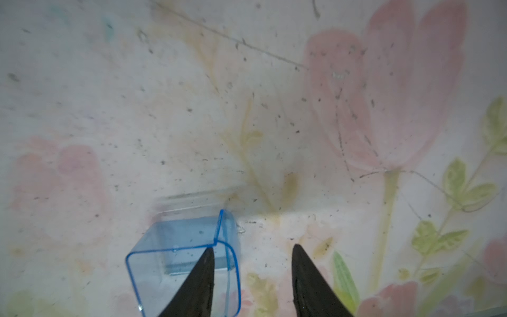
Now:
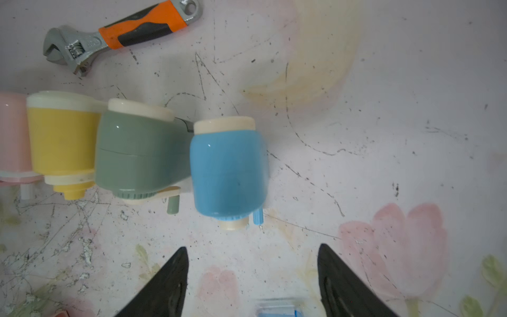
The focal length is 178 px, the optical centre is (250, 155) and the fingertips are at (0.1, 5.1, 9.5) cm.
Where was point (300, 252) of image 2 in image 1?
[230, 97]
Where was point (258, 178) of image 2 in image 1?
out of view
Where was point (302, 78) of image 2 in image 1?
out of view
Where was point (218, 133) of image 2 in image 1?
out of view
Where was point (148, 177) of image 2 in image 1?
out of view
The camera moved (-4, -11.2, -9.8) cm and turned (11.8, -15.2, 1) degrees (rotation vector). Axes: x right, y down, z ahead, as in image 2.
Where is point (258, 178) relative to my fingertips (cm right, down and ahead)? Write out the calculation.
In image 1: out of view, so can't triangulate
Estimated depth ≈ 12.9 cm
Right of the camera = (x - centre x) × depth / focal length = (258 - 250) × 12.9 / 178 = 0.6 cm
Down from the camera = (y - centre y) × depth / focal length = (178 - 155) × 12.9 / 178 = 1.7 cm
From the fingertips = (right, down, depth) - fingertips = (0.6, 1.7, 12.9) - (0.1, 5.1, 9.5) = (0.5, -3.4, 3.4) cm
Between the fingers? no
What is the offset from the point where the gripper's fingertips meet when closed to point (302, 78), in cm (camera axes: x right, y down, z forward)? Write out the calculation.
In image 1: out of view, so can't triangulate
Estimated depth ≈ 18.8 cm
Right of the camera ≈ 5.5 cm
Down from the camera ≈ -7.6 cm
From the fingertips = (right, down, depth) - fingertips = (5.5, -7.6, 18.8) - (0.1, 5.1, 9.5) = (5.4, -12.7, 9.3) cm
Between the fingers? no
